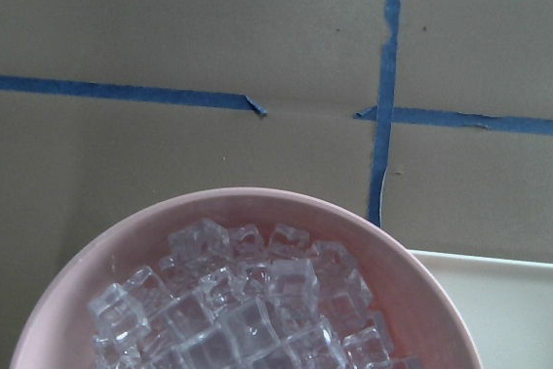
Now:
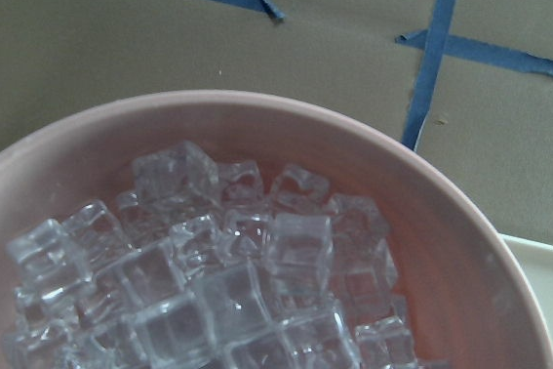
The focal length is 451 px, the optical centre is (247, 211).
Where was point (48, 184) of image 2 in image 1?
[114, 259]
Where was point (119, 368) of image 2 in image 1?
out of view
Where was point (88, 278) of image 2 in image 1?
[144, 323]
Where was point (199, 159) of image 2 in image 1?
[213, 229]
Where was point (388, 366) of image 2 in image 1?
[370, 364]
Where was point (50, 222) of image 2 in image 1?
[114, 285]
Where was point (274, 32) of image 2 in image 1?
[261, 124]
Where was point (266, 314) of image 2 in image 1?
[274, 335]
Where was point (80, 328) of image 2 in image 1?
[141, 361]
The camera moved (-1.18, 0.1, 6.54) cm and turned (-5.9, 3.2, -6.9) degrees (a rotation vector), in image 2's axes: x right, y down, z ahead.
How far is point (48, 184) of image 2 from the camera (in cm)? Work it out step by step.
Same point in image 1: (114, 259)
Lens distortion: small
Corrected for the turn = (114, 259) rotated by (5.9, -3.2, 6.9) degrees = (85, 195)
Disparity in x = 85 - 48 = 37 px
Pixels from centre = 85 - 247 = -162 px
Depth = (focal length * move right - pixels from centre * move ahead) / disparity = (451 * (-1.18) - (-162) * 6.54) / 37 = (-532.18 - (-1059.48)) / 37 = 527.3 / 37 = 14.3 cm
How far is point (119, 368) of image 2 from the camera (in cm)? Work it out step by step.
Same point in image 1: out of view, so can't triangulate
Depth: about 16.1 cm
